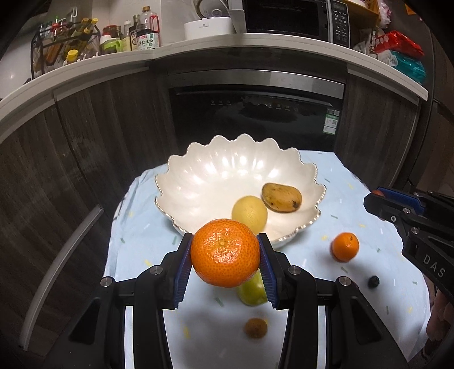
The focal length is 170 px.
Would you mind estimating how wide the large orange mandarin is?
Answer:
1.6 inches.
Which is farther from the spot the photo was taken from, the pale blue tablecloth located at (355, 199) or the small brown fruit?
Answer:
The pale blue tablecloth.
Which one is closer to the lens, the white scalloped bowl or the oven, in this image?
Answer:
The white scalloped bowl.
